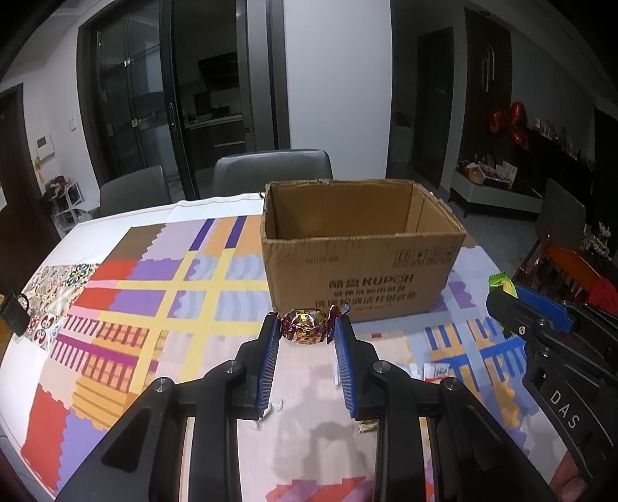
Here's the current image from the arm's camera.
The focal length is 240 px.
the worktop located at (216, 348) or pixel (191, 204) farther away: pixel (191, 204)
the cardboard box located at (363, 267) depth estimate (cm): 24.4
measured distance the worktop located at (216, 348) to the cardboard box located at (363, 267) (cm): 21.9
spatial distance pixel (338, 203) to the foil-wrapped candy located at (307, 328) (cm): 26.7
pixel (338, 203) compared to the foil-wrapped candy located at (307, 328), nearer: foil-wrapped candy located at (307, 328)
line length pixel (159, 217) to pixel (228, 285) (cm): 42.1
